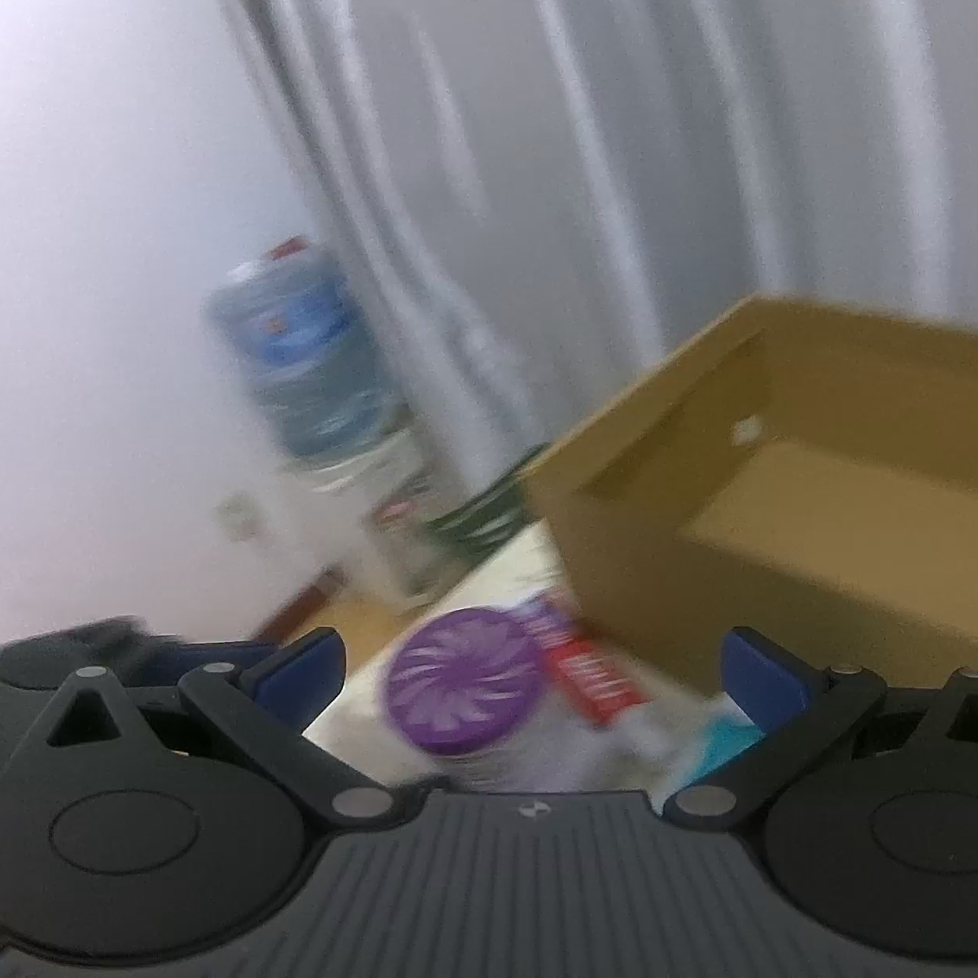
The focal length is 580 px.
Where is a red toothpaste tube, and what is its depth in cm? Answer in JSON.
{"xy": [599, 688], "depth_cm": 21.9}
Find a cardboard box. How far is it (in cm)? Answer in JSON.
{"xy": [913, 503], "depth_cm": 29.2}
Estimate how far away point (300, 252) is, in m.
0.876
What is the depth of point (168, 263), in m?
0.793
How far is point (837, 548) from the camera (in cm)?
28.8
